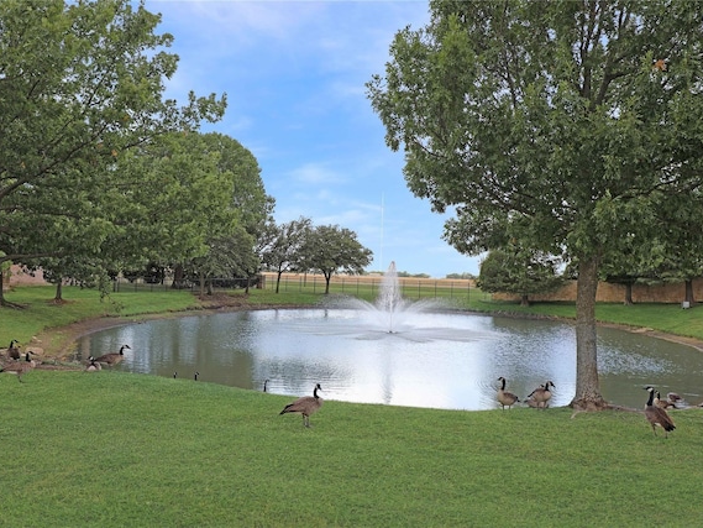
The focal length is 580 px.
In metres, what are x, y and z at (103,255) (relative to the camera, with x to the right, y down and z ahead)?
(-6.53, -0.23, 15.06)

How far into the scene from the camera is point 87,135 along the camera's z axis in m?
13.7

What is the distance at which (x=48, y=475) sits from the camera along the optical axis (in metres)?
6.44

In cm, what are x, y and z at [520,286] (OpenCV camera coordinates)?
(1447, 191, 4981)

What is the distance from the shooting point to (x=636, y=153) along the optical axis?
8.75 metres

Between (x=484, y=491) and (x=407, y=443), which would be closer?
(x=484, y=491)

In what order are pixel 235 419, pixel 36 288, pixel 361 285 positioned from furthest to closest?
pixel 361 285
pixel 36 288
pixel 235 419

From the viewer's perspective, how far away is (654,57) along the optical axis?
1037 centimetres

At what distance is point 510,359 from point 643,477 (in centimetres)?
1604

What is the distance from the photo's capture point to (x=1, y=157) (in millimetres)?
12903

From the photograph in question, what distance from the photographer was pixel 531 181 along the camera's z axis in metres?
10.5

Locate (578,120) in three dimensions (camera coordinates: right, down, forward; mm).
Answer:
(3644, -2299, 9358)

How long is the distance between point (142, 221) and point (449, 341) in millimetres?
17097

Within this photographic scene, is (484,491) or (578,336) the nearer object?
(484,491)

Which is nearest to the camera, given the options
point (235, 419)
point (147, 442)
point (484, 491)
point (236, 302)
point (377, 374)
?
point (484, 491)

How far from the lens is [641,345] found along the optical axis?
94.1 ft

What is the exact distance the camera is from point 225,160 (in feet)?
175

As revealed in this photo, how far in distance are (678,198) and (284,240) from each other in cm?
5234

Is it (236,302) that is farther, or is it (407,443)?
(236,302)

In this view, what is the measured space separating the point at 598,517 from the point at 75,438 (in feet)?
21.8

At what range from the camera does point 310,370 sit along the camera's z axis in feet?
60.7

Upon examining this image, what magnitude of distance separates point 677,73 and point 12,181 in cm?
1582

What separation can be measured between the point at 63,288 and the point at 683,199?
40704 mm
